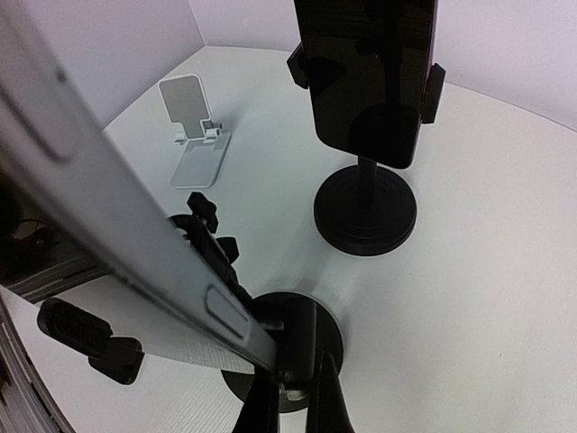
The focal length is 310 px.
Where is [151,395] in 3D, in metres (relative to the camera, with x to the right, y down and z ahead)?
(-0.130, 0.178, 0.256)

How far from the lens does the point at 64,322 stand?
7.8cm

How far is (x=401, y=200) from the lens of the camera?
31.2 cm

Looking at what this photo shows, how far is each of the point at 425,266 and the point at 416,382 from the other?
112 mm

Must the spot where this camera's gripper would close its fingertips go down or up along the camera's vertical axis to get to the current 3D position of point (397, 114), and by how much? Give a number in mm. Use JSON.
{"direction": "up", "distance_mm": 110}

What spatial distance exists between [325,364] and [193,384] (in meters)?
0.230

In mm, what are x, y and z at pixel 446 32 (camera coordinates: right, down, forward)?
(267, -300, 393)

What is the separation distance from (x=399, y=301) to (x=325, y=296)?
71 millimetres

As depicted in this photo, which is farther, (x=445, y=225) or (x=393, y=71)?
(x=445, y=225)

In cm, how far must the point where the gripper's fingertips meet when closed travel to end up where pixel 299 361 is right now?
1.7

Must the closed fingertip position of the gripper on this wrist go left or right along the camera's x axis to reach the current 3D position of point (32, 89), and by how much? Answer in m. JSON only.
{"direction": "left", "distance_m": 0.025}

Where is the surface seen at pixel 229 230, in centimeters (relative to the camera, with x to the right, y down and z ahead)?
(-6.0, 1.5, 35.1)

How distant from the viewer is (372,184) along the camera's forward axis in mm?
289

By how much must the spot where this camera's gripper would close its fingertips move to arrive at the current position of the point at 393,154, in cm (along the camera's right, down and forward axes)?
(7.2, -9.2, 9.5)

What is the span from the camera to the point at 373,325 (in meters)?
0.261

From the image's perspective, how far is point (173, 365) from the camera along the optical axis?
0.891 feet

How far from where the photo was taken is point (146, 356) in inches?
11.03

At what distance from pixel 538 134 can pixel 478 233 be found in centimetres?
23.0

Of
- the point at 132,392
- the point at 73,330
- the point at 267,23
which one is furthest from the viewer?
the point at 267,23

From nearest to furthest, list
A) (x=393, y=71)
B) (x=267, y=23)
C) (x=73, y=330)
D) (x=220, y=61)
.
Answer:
(x=73, y=330) → (x=393, y=71) → (x=267, y=23) → (x=220, y=61)

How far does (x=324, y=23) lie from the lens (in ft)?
0.439

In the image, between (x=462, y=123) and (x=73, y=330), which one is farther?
(x=462, y=123)

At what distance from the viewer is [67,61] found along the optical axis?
1.471 ft

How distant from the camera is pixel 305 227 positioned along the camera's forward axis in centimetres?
33.3

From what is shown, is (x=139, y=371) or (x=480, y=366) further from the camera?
(x=139, y=371)

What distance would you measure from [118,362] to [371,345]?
0.259 m

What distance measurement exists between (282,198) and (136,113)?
40.7cm
